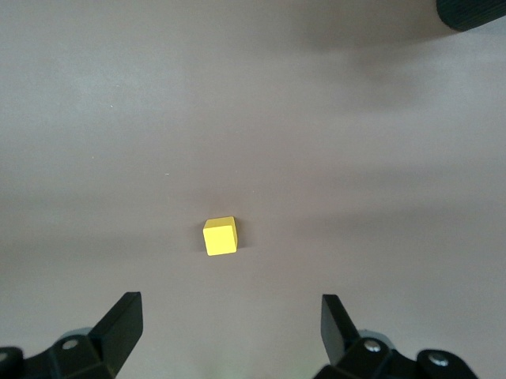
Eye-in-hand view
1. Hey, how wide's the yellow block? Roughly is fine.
2 inches
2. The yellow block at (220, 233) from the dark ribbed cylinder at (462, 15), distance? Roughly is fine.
19 inches
